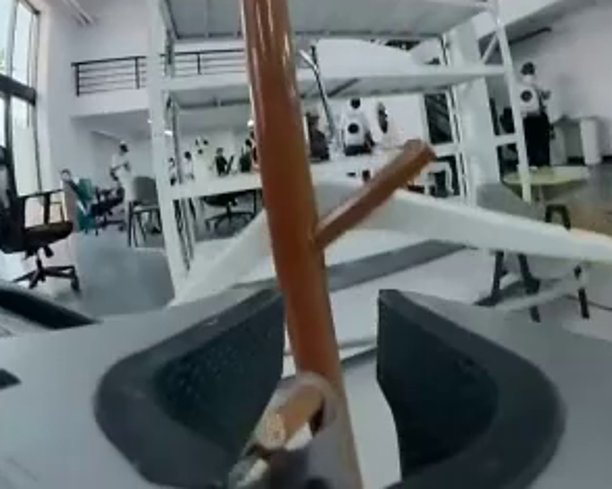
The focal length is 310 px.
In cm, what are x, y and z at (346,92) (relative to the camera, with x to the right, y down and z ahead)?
(24.2, -91.1, 174.3)

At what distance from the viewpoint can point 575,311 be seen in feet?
4.813

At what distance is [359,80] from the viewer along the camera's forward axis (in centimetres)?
137.3

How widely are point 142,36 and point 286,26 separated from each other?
7.904 m

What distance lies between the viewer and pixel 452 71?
4.540 ft

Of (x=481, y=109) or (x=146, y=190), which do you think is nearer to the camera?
(x=481, y=109)

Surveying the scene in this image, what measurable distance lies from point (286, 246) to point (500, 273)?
1.492 m

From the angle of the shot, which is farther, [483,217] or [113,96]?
[113,96]

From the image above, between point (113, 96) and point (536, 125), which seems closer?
point (536, 125)

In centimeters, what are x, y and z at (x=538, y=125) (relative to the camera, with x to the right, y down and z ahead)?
(339.1, -151.2, 364.1)

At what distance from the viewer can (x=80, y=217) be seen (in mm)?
4715

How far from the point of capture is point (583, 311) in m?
1.385

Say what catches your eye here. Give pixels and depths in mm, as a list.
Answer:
- pole (265,67): 168 mm

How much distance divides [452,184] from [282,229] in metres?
4.224

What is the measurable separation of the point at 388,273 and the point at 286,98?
214.8cm

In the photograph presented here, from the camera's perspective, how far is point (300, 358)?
0.220 meters

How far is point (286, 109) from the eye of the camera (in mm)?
175

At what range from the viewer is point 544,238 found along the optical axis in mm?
193
